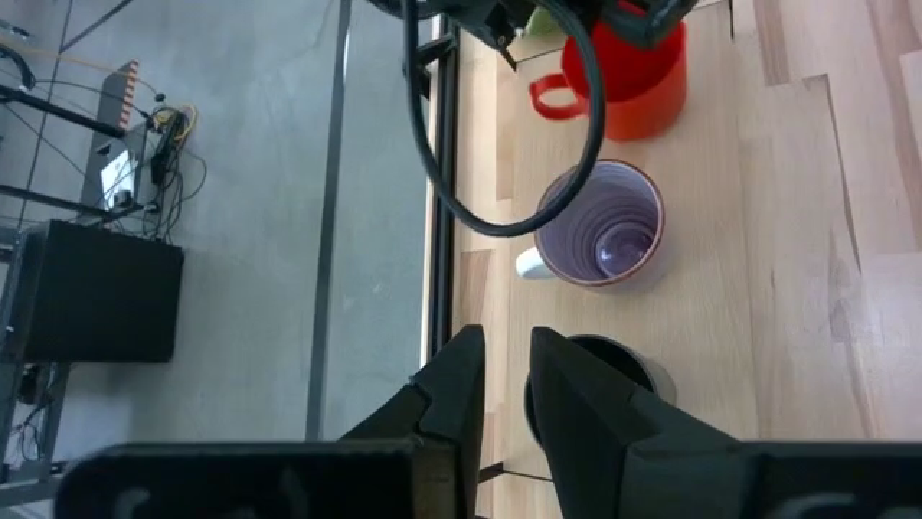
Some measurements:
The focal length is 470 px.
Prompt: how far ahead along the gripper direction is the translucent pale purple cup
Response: 10.9 in

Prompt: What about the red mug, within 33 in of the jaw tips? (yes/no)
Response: yes

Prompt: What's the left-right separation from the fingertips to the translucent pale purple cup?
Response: right 3.9 in

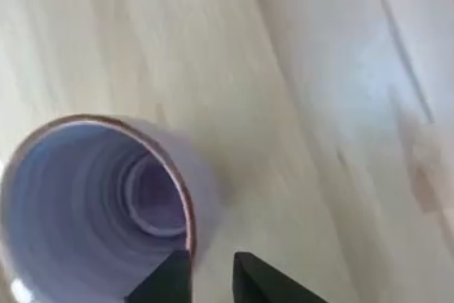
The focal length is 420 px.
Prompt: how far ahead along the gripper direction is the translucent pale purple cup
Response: 5.0 in

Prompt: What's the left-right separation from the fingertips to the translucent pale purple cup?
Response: left 1.9 in

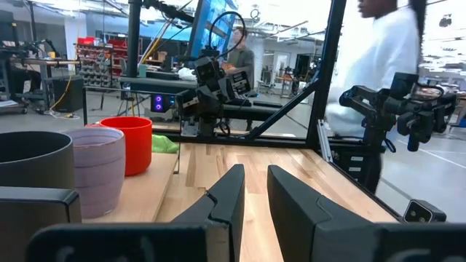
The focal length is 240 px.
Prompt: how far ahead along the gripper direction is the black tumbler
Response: 3.6 in

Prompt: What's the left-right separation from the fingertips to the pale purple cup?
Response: left 7.0 in

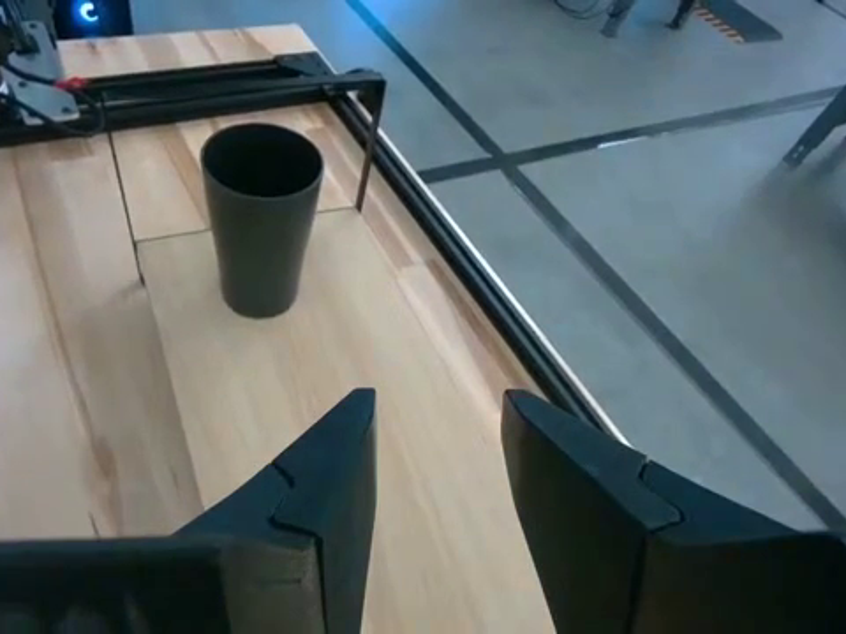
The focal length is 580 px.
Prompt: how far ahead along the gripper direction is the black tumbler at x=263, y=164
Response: 12.4 in

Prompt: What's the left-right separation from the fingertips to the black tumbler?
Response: left 4.2 in

